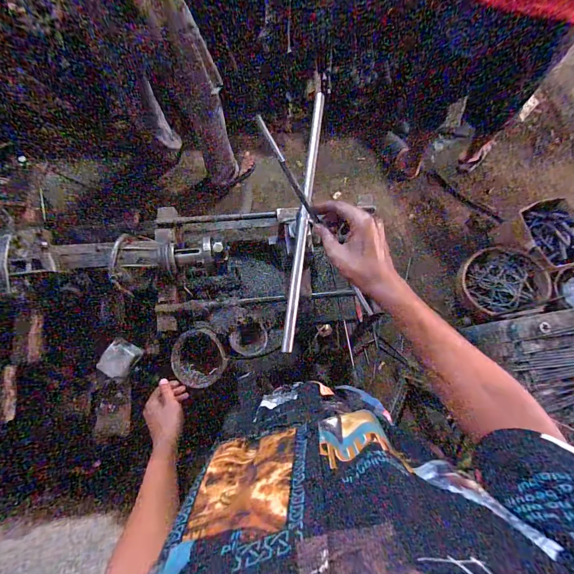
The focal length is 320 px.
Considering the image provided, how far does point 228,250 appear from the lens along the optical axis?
74.4 centimetres

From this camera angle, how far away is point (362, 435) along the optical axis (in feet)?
1.07

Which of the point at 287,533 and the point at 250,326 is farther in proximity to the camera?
the point at 250,326

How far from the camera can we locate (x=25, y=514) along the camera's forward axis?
2.349 ft

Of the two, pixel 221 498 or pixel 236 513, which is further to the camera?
pixel 221 498

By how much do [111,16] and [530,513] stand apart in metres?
1.68

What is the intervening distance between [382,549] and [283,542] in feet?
0.21

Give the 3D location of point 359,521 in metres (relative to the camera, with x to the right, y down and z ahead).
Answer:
(0.050, 0.162, 0.224)

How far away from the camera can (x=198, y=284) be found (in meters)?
0.72

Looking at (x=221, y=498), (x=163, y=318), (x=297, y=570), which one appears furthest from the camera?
(x=163, y=318)

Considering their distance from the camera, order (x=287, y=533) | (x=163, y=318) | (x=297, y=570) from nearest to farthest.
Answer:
(x=297, y=570) < (x=287, y=533) < (x=163, y=318)

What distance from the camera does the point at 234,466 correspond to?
1.115 ft

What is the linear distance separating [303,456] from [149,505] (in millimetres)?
298

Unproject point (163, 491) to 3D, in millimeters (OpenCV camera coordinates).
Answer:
(-183, 305, 481)

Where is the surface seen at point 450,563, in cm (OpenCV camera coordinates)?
(9.1, 15.4, 17.9)

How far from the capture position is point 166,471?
499 millimetres

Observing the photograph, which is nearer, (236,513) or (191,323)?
(236,513)

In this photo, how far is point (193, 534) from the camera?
273 millimetres

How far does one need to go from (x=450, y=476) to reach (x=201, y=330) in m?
0.55

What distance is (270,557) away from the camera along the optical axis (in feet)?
0.69

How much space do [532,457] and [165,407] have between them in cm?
53.0

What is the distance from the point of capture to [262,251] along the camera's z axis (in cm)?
75.9

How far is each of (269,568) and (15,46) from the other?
2.40m
